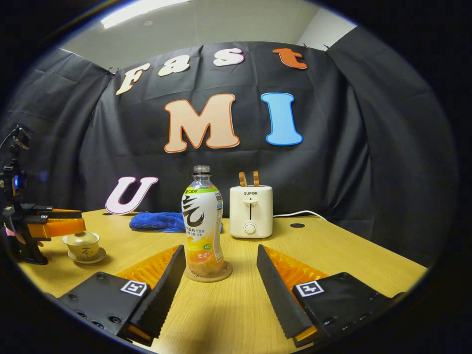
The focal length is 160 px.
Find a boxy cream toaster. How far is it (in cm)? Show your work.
Position in the image: (250, 211)
Edge pixels: (229, 211), (272, 211)
Span in the image = 272 - 229 = 43 px
Real span ≈ 12.3 cm
Depth = focal length · real span / span in the image = 160 · 12.3 / 43 = 45.8 cm
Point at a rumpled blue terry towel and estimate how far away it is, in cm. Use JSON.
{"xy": [156, 221], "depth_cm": 46.9}
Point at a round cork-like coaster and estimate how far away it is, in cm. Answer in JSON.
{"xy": [208, 275], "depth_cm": 22.8}
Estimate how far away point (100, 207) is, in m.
0.892
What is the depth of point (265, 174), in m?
0.680
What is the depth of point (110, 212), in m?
0.689
